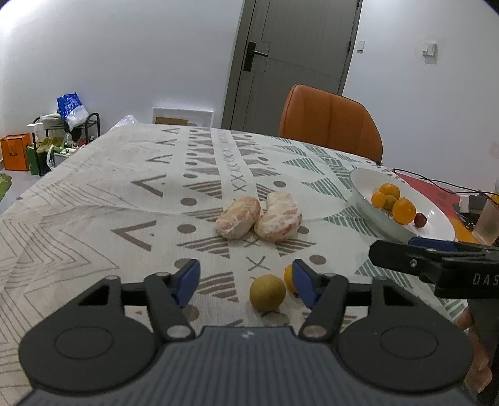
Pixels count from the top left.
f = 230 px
(1) Wider than 1.4 centimeters? I mean the pear.
Solution: Yes
(2) What is the depth value of the pear, in cm? No need to be exact.
Solution: 15 centimeters or so.
